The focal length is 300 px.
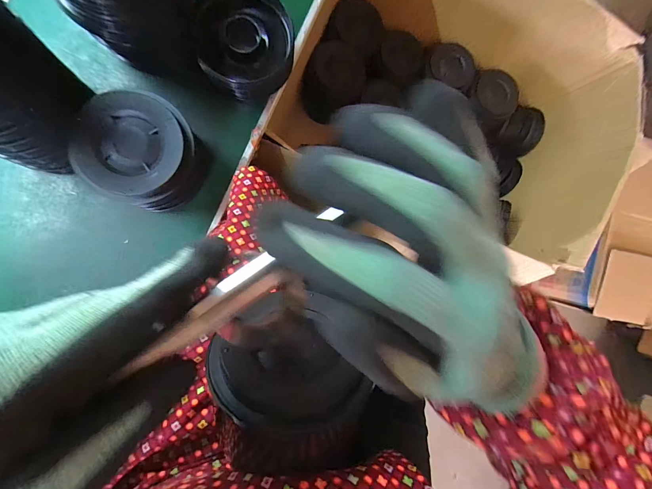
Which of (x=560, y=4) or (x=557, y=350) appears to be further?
(x=560, y=4)

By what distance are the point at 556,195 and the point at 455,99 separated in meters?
0.771

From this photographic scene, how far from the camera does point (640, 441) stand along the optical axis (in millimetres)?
204

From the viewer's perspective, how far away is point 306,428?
0.659ft

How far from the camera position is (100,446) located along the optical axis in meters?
0.101

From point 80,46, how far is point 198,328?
0.466m

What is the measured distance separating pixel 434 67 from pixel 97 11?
668 mm

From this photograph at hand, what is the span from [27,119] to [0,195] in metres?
0.169

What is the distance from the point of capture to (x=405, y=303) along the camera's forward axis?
0.330 feet

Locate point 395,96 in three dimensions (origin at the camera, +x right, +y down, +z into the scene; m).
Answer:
(0.174, -0.370, 0.742)

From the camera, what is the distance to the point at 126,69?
392 millimetres

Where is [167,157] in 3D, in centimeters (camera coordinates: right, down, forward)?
(-17.3, -9.6, 32.6)

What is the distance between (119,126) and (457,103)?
13.51 inches

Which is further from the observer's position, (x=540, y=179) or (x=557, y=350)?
(x=540, y=179)

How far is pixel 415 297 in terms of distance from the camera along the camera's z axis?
0.101 m

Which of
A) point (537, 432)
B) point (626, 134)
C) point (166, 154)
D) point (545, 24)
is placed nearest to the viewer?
point (537, 432)

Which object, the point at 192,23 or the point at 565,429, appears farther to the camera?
the point at 192,23

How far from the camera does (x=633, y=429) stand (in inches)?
8.03

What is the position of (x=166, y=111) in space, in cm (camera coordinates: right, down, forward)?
(-17.3, -14.4, 32.3)

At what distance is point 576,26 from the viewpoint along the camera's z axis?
2.022ft

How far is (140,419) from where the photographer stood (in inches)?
4.28

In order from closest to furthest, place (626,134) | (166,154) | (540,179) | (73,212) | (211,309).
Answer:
(211,309)
(166,154)
(73,212)
(626,134)
(540,179)

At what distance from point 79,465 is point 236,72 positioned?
0.418 meters
